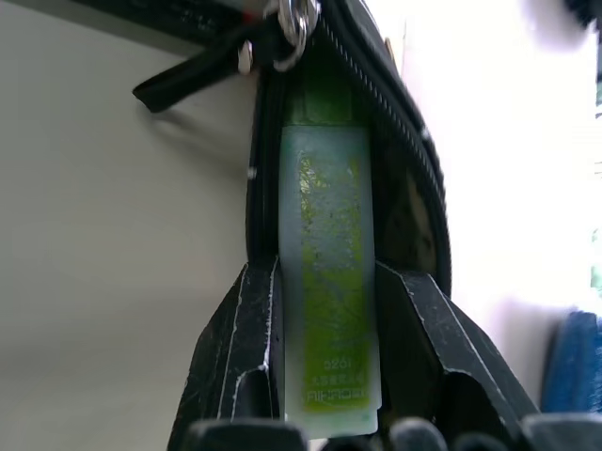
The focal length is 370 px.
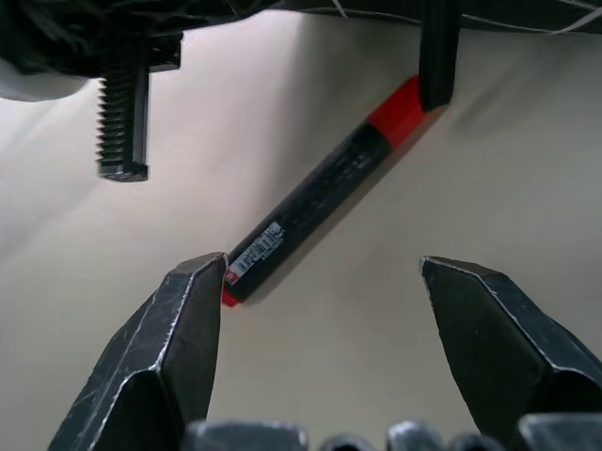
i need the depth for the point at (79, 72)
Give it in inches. approximately 4.7 inches
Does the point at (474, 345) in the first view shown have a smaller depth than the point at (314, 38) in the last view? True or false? true
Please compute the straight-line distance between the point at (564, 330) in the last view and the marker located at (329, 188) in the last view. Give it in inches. approximately 3.8 inches
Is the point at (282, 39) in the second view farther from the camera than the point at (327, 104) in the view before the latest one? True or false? true
